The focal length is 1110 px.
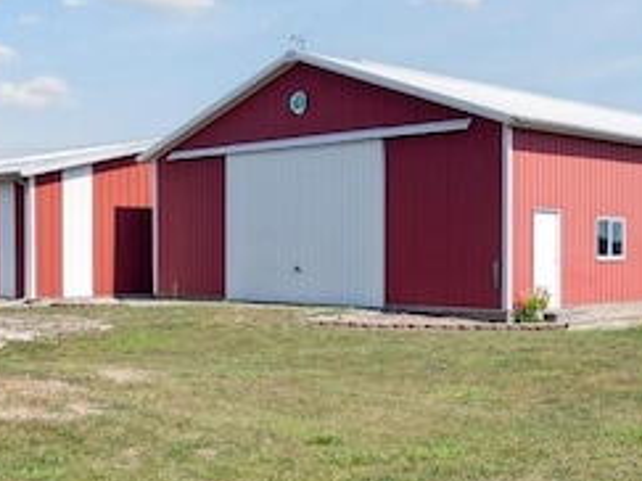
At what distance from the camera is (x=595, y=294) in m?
24.5

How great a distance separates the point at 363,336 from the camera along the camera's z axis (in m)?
19.0

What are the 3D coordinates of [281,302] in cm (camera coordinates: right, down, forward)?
(-93, 149, 2665)

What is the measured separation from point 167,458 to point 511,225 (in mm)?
14428

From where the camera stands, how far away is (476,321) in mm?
21927

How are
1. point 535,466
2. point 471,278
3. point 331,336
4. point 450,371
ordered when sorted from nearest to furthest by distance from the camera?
1. point 535,466
2. point 450,371
3. point 331,336
4. point 471,278

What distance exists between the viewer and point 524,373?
1381 cm

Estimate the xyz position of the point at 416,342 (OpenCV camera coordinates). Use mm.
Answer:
(1567, 1667, 18054)

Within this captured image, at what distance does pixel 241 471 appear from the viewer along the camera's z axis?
26.6ft

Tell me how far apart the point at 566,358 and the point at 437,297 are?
7.91m

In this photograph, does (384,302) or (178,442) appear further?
(384,302)

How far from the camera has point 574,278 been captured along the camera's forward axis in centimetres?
2390

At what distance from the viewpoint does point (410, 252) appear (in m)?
23.9

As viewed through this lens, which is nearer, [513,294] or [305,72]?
[513,294]

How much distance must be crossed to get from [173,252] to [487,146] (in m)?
10.8

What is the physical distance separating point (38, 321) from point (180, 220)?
298 inches

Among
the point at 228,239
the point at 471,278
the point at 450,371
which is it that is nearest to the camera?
the point at 450,371

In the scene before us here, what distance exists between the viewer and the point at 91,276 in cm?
3222

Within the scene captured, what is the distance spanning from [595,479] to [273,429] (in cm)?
314

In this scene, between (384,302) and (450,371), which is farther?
(384,302)

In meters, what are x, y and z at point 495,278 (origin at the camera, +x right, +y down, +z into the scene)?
(3.53, 0.77, 22.20)

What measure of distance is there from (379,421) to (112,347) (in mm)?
8152

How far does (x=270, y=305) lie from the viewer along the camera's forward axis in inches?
1028
